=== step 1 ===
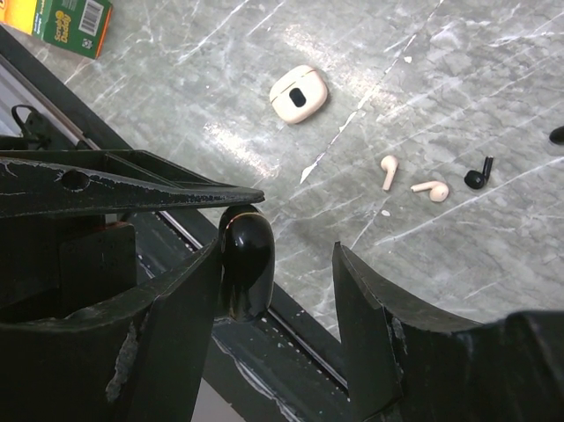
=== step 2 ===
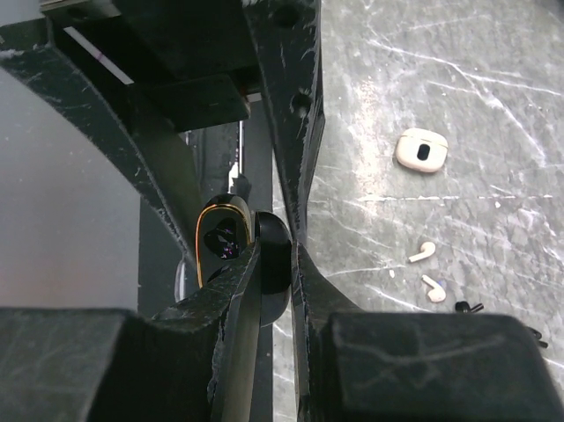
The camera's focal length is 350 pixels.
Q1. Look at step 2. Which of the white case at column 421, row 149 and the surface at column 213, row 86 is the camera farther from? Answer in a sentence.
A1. Of the white case at column 421, row 149 and the surface at column 213, row 86, the camera is farther from the white case at column 421, row 149.

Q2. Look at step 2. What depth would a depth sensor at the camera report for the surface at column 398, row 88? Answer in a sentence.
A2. Along the camera's viewing axis, the surface at column 398, row 88 is 41.4 cm out.

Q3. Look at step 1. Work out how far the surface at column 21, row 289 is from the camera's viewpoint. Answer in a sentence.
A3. The surface at column 21, row 289 is at a depth of 14.1 cm.

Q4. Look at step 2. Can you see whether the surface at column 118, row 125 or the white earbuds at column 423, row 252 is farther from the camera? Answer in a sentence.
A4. Between the surface at column 118, row 125 and the white earbuds at column 423, row 252, the greater distance from the camera belongs to the white earbuds at column 423, row 252.

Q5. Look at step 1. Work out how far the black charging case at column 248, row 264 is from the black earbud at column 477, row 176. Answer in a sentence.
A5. The black charging case at column 248, row 264 and the black earbud at column 477, row 176 sit about 24.1 cm from each other.

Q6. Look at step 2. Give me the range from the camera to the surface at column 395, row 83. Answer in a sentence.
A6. The surface at column 395, row 83 appears at a camera distance of 41.5 cm.

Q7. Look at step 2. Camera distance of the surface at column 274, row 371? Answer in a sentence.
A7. The scene depth at the surface at column 274, row 371 is 38.1 cm.

